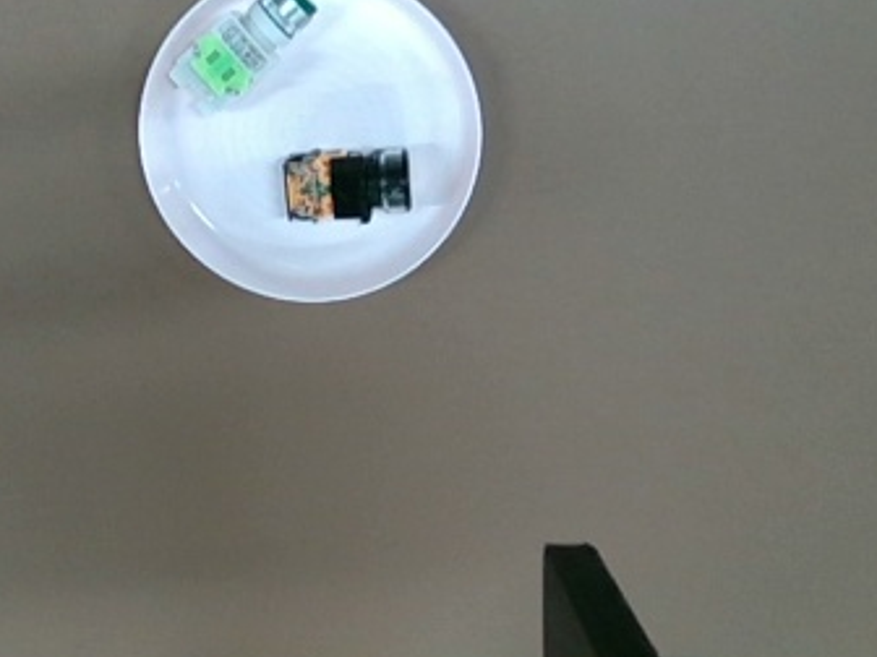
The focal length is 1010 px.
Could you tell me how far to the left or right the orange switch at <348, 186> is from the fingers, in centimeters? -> I need to move sideways to line up with the orange switch at <348, 186>, and the move is 3.4 cm right.
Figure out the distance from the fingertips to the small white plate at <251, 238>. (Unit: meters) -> The separation between the fingertips and the small white plate at <251, 238> measures 0.411 m.
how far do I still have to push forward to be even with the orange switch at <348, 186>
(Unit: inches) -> Along the tool axis, the orange switch at <348, 186> sits beyond the tool tip by 14.8 in.
